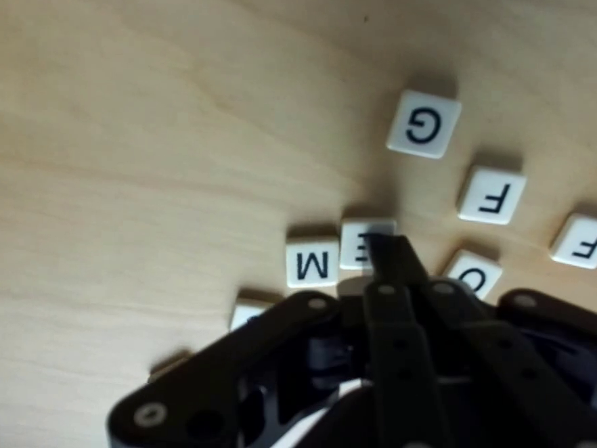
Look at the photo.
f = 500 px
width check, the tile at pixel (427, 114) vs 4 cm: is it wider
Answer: no
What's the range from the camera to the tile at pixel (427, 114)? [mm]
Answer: around 149 mm
